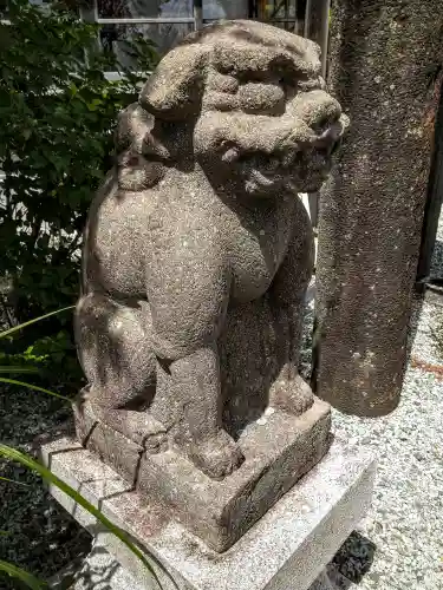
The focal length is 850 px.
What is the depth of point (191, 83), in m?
1.06
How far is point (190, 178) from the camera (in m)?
1.14
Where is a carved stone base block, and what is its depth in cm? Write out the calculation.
Position in the image: (206, 495)
Edge pixels: (88, 447), (321, 457)
Span in pixels = √((321 - 88)² + (457 - 447)²) = 233 px
Physical span ≈ 35.0 cm
Depth = focal length · physical span / span in pixels = 850 · 35.0 / 233 = 127.7 cm
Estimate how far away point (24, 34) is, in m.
1.68
